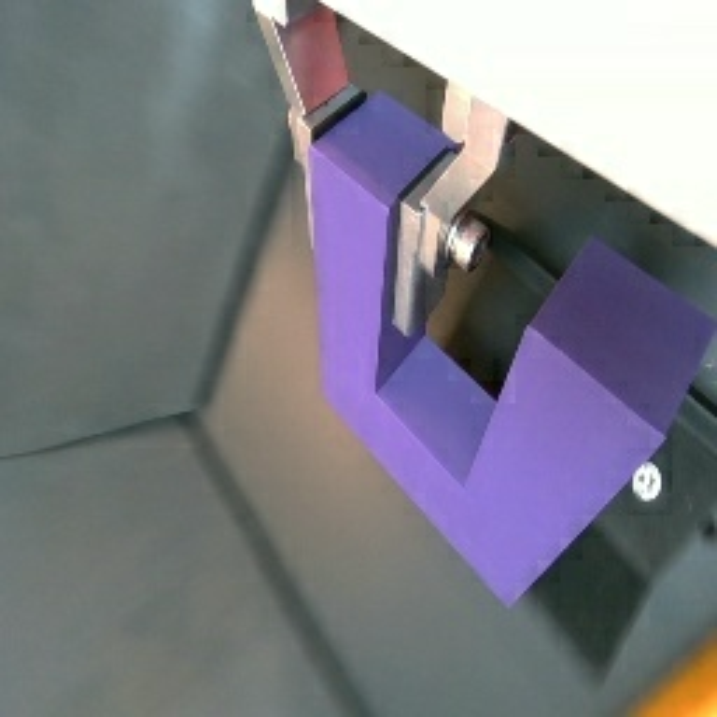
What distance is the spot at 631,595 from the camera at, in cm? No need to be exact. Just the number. 18
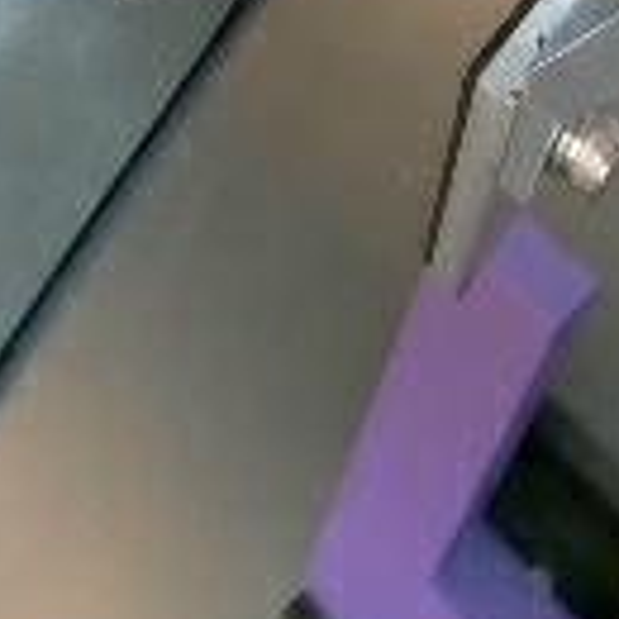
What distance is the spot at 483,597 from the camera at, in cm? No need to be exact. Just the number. 20
